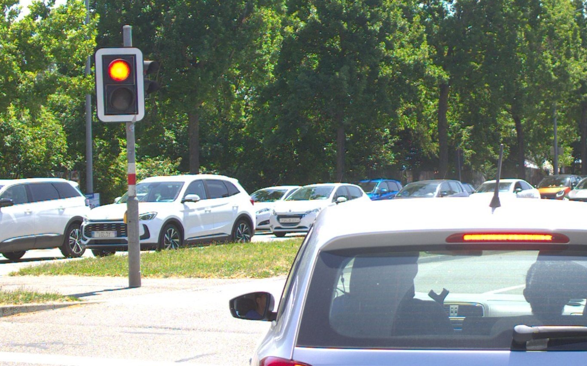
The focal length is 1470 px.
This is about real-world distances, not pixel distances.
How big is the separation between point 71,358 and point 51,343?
1.16 m

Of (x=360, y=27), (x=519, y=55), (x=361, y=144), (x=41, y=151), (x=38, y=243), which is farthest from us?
(x=361, y=144)

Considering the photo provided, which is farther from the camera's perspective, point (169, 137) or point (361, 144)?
point (361, 144)

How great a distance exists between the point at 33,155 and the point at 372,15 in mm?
13966

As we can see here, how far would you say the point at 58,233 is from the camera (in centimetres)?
2955

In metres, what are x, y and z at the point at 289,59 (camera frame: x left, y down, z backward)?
(0.11, -3.92, -46.86)

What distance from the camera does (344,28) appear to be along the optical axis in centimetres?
5323

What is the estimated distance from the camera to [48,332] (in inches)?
577

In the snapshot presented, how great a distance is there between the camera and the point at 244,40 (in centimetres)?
4503

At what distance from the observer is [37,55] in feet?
128

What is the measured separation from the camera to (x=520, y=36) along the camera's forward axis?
60.3 metres

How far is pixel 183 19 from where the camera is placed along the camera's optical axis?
44038mm

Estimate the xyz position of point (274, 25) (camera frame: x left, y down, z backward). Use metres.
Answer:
(0.57, -4.82, -45.11)

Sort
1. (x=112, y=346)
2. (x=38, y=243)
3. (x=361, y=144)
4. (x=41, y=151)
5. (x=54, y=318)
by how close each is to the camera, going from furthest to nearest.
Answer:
1. (x=361, y=144)
2. (x=41, y=151)
3. (x=38, y=243)
4. (x=54, y=318)
5. (x=112, y=346)

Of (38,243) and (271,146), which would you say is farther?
(271,146)

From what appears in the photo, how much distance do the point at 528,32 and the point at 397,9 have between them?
7771mm

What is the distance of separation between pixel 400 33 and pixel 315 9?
12.5 feet

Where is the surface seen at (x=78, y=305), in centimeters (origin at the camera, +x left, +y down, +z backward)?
(247, 139, -1690)

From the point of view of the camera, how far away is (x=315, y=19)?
54850 mm

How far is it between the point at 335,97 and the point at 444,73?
5.25 m

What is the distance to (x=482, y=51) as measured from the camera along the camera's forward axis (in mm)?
59728

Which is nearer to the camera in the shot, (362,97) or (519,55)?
(362,97)

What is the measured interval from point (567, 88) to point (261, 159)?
19.2 metres
